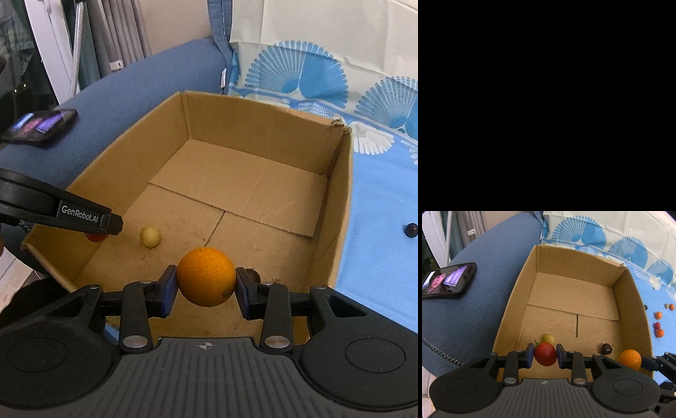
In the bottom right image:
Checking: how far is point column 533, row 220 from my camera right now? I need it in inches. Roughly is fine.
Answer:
15 in.
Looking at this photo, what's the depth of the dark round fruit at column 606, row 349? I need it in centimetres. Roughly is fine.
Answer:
About 23 cm from the camera.
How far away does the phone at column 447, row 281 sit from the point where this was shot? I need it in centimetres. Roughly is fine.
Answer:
Approximately 15 cm.
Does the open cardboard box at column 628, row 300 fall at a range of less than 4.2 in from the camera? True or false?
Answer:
False
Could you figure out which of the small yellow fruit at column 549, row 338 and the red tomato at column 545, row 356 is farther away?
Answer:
The small yellow fruit, I'd say.
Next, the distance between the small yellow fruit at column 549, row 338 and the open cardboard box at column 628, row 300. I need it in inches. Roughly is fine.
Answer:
I'd say 9 in.
